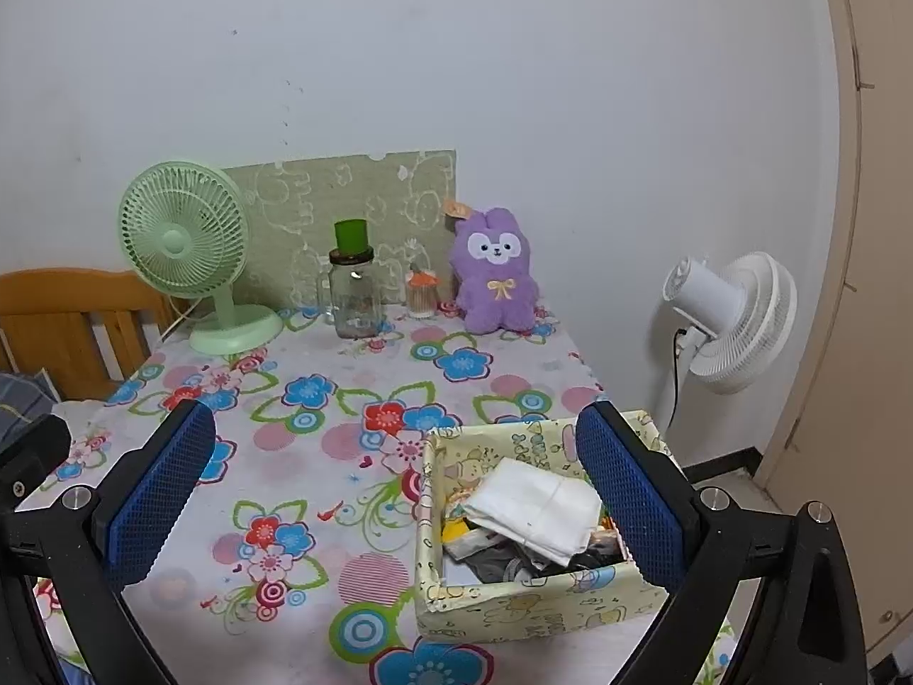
If I poke the right side of the white floor fan at pixel 742,310, as seen in the image, does it move closer to the purple plush? Return JSON.

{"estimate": "yes"}

Switching this landscape shot to portrait by rotating it 90 degrees to the left, is the green desk fan at pixel 183,224 below or above the purple plush? Return JSON.

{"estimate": "below"}

If the green desk fan at pixel 183,224 were nudged slightly to the right from the camera's view, would the green desk fan at pixel 183,224 and the white floor fan at pixel 742,310 end up further apart or closer together? Return JSON.

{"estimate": "closer together"}

